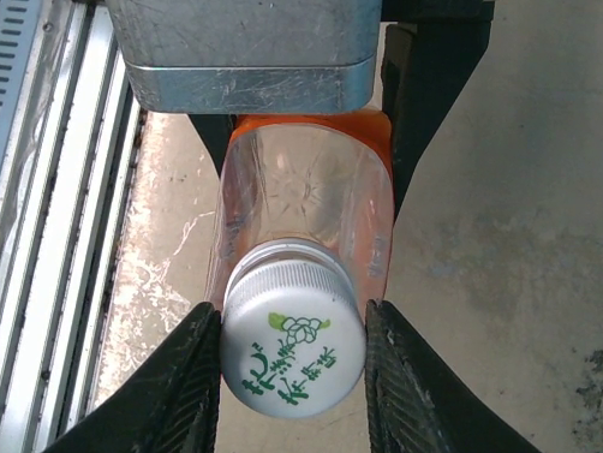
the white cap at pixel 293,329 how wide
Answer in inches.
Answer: 1.1 inches
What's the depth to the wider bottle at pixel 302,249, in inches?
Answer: 4.0 inches
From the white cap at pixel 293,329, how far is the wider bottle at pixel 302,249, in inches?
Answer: 0.7 inches
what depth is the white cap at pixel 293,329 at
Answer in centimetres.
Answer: 9.0 centimetres
